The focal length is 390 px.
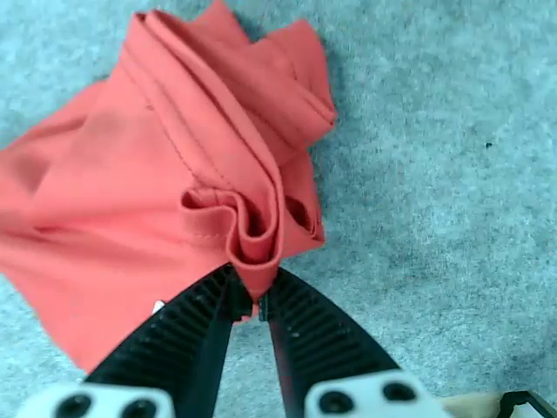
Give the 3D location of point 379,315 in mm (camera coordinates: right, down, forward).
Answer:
(67, 66, 239)

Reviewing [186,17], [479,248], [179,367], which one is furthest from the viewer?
[479,248]

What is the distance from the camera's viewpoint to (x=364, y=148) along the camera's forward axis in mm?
209

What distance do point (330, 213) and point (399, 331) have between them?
3.50 inches

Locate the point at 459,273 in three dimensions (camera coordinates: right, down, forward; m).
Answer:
(0.111, 0.039, 0.232)

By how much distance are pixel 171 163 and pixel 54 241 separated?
78 mm

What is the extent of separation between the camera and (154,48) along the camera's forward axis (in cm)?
15.0

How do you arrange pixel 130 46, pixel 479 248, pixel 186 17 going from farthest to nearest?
pixel 479 248 > pixel 186 17 > pixel 130 46

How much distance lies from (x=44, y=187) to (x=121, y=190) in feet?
0.120

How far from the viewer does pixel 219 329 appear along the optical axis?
0.344 ft

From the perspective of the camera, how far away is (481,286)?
235mm

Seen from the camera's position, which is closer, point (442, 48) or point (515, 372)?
point (442, 48)

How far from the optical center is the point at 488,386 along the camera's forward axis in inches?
10.10

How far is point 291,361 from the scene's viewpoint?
0.088m

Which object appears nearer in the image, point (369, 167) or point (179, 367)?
point (179, 367)

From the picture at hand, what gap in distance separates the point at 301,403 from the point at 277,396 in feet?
0.645

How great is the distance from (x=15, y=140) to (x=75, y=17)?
6.6 centimetres

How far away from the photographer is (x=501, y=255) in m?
0.229

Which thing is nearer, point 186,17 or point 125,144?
point 125,144

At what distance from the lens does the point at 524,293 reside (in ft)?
0.776

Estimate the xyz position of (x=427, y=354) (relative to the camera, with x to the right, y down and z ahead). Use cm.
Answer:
(9.9, 9.3, 24.9)

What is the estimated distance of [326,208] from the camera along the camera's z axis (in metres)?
0.218

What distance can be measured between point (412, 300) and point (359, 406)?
0.592 feet
